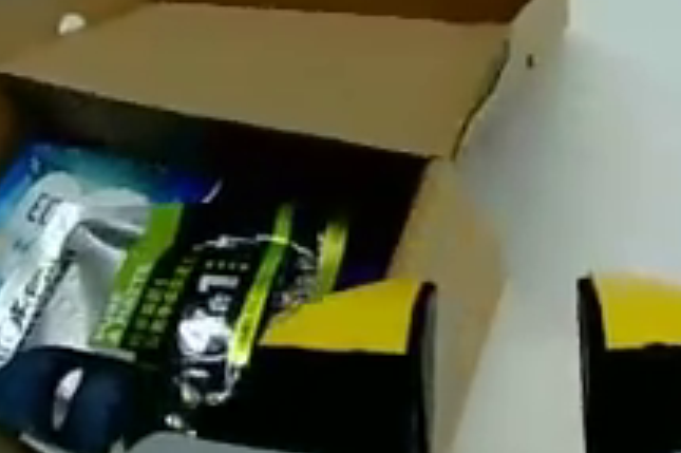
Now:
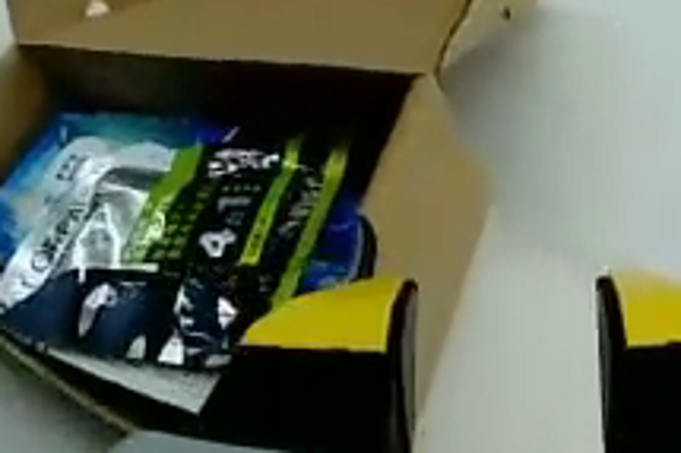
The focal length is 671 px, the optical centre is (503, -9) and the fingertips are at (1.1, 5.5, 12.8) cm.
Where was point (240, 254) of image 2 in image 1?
[226, 348]
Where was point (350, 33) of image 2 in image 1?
[350, 79]
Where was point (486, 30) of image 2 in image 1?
[507, 87]
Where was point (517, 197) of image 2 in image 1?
[535, 260]
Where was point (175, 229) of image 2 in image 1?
[152, 310]
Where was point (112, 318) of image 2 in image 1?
[87, 411]
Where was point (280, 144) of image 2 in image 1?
[269, 211]
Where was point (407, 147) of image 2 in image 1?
[421, 236]
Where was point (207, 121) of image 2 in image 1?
[187, 173]
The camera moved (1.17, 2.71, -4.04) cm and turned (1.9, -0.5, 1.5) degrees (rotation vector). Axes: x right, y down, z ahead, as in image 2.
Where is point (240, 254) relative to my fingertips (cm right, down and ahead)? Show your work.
Match in image 1: (226, 348)
Lens distortion: too large to triangulate
Depth by eye ≈ 21.5 cm
Right of the camera ≈ -9.5 cm
Down from the camera ≈ 9.5 cm
From the fingertips = (right, down, depth) - fingertips = (-9.5, 9.5, 21.5) - (1.1, 5.5, 12.8) = (-10.6, 4.0, 8.7) cm
If I closed now, would that point be between the fingertips? no
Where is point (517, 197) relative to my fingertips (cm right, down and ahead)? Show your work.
Match in image 1: (535, 260)
Lens distortion: too large to triangulate
Depth by eye ≈ 29.1 cm
Right of the camera ≈ 0.6 cm
Down from the camera ≈ 9.3 cm
From the fingertips = (right, down, depth) - fingertips = (0.6, 9.3, 29.1) - (1.1, 5.5, 12.8) = (-0.5, 3.8, 16.3) cm
If I closed now, would that point be between the fingertips? no
